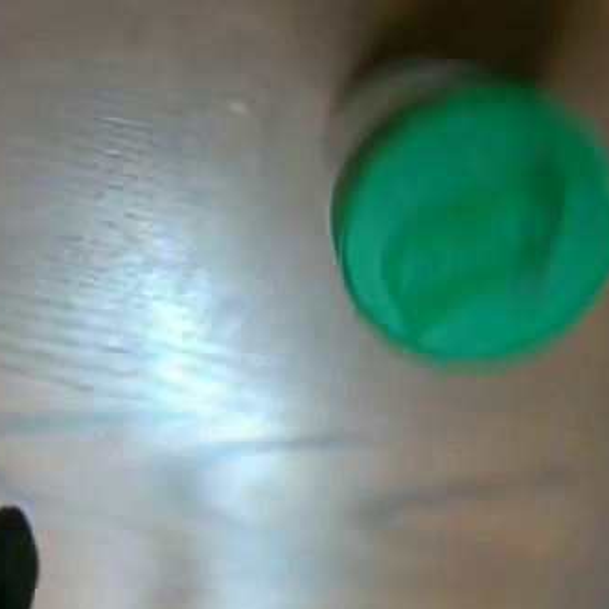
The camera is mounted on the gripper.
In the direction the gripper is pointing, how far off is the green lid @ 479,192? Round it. 6 centimetres.
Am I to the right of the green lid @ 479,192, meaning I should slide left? No.
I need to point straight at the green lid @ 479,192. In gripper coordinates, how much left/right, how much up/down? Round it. Right 3 centimetres; up 4 centimetres.
